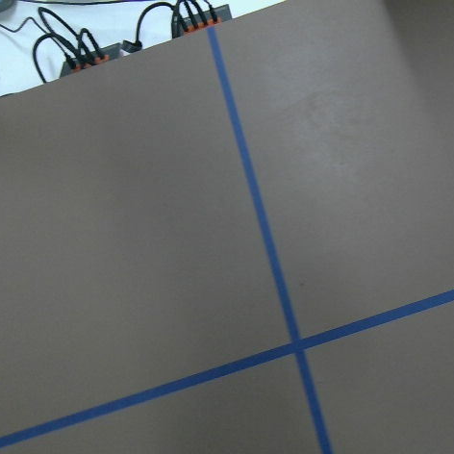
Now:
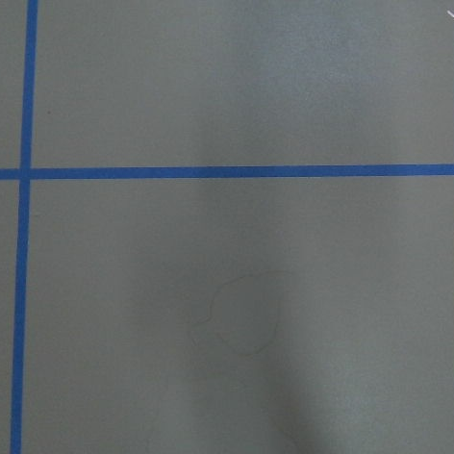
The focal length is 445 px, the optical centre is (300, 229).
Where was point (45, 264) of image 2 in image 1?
[345, 426]
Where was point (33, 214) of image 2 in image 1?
[317, 382]
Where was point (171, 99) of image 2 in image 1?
[404, 241]
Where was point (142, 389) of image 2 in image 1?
out of view
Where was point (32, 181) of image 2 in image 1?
[305, 351]
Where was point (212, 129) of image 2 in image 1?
[449, 255]
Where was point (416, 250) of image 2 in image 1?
out of view
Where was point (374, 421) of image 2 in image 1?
out of view
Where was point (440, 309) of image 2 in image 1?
out of view
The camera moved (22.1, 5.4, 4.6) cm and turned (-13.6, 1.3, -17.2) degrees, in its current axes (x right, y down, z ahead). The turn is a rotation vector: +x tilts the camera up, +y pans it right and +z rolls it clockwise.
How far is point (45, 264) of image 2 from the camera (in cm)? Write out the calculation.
In image 1: (345, 426)
Lens distortion: small
Without the rotation = (345, 426) rotated by (13.6, -1.3, 17.2) degrees = (291, 314)
Shift in x = 291 - 45 = 246 px
Pixels from centre = 291 - 300 = -9 px
Depth = (focal length * move right - pixels from centre * move ahead) / shift = (445 * 22.1 - (-9) * 4.6) / 246 = (9834.5 - (-41.4)) / 246 = 9875.9 / 246 = 40.1 cm
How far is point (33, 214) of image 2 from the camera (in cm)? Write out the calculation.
In image 1: (317, 382)
Lens distortion: small
Without the rotation = (317, 382) rotated by (13.6, -1.3, 17.2) degrees = (278, 269)
Shift in x = 278 - 33 = 245 px
Pixels from centre = 278 - 300 = -22 px
Depth = (focal length * move right - pixels from centre * move ahead) / shift = (445 * 22.1 - (-22) * 4.6) / 245 = (9834.5 - (-101.2)) / 245 = 9935.7 / 245 = 40.6 cm
